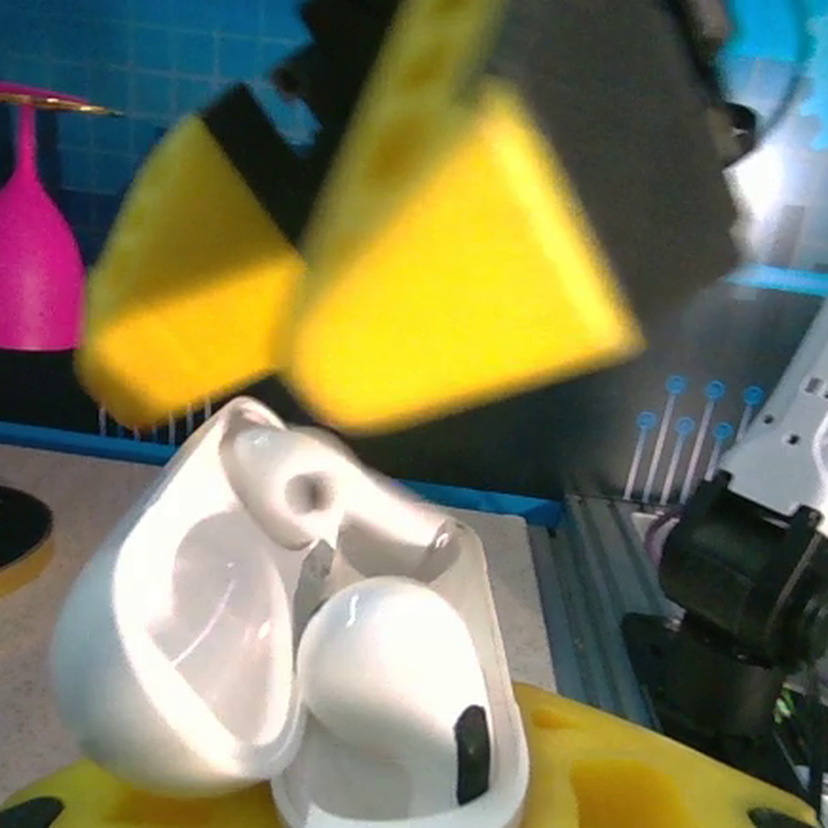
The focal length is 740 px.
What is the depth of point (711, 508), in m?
0.388
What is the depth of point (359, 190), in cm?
8.7
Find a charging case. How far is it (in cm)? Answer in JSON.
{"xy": [263, 521], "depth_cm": 7.8}
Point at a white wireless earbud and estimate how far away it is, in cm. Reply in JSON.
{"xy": [388, 663], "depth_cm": 5.7}
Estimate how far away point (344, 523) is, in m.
0.086
